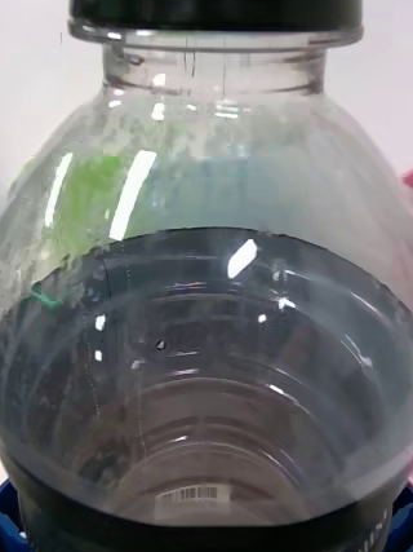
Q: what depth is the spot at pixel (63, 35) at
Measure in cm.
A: Around 74.6 cm.
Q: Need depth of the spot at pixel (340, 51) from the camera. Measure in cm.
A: Maybe 48.2 cm.
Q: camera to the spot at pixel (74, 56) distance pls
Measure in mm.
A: Around 748 mm.
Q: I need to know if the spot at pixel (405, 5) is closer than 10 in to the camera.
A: no
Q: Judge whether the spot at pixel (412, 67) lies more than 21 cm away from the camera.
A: yes
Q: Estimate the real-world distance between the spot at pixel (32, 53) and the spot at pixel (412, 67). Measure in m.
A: My estimate is 0.619 m.
